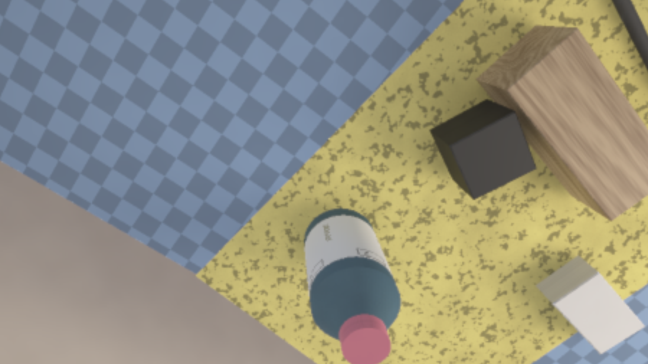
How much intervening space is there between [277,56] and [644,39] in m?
0.266

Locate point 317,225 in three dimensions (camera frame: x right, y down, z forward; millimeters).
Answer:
(-7, 36, 374)

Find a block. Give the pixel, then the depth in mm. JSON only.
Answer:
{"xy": [484, 148], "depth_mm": 330}

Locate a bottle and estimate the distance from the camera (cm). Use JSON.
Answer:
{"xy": [350, 285], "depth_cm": 29.1}

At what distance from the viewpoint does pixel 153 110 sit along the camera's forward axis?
0.346 metres

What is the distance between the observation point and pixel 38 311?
51.1 centimetres

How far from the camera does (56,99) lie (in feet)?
1.101

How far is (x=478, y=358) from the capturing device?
0.461 meters

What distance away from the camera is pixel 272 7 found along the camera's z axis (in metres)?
0.330

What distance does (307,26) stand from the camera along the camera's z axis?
1.104 ft

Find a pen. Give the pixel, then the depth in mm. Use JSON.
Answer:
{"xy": [632, 22], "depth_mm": 349}

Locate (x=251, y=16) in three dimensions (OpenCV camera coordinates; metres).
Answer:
(-0.054, -0.119, 0.330)

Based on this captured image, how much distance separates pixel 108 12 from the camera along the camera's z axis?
0.319 m

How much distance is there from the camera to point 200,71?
33.9cm

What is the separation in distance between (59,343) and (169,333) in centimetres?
16.0
